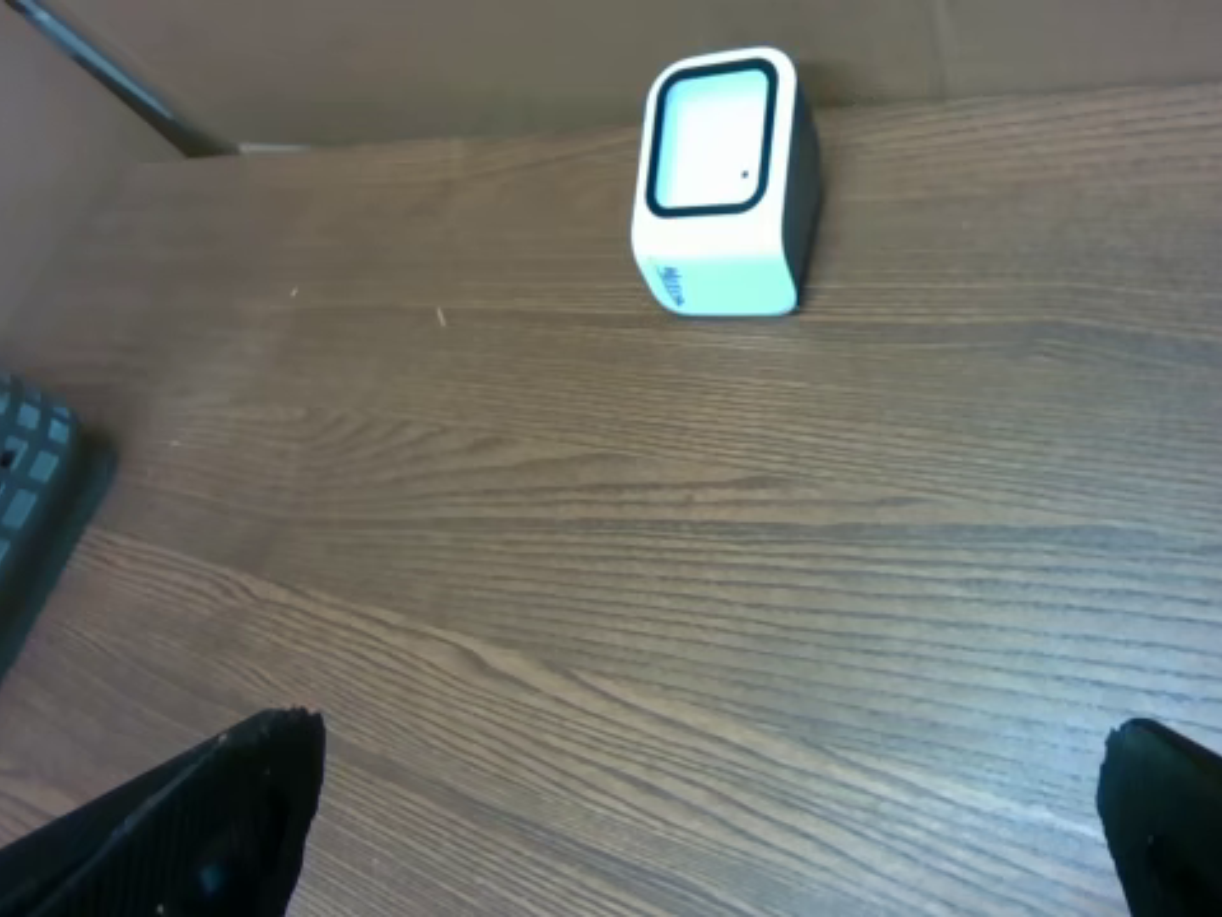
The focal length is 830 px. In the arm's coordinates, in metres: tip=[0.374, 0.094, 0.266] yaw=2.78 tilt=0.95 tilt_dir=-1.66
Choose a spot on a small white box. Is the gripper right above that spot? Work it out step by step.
Small white box: pixel (726, 202)
Spot straight below the gripper: (958, 842)
Offset right in the picture ≈ -0.073 m
Offset up in the picture ≈ 0.303 m
Picture right, in the arm's axes = (cos(yaw), sin(yaw)) = (cos(2.78), sin(2.78)) = (-0.935, 0.354)
Picture up, in the arm's axes = (-sin(yaw), cos(yaw)) = (-0.354, -0.935)
Move = offset right × picture right + offset up × picture up = -0.073 × (-0.935, 0.354) + 0.303 × (-0.354, -0.935) = (-0.039, -0.309) m
Goal = tip + move = (0.374, 0.094) + (-0.039, -0.309) = (0.335, -0.215) m
Length of the move = √((-0.039)² + (-0.309)²) = 0.311 m
Lined up (within 0.02 m)? 0.311 ≥ 0.02, so no
